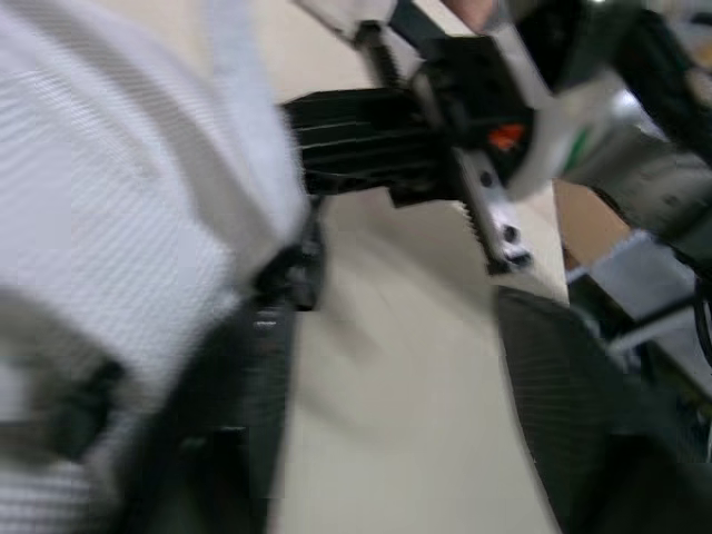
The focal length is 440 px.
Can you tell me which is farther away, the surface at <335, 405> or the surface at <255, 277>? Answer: The surface at <335, 405>
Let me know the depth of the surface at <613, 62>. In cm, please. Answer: 11.4 centimetres
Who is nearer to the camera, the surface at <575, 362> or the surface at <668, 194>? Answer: The surface at <575, 362>
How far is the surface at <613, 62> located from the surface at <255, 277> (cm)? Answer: 10.8 centimetres
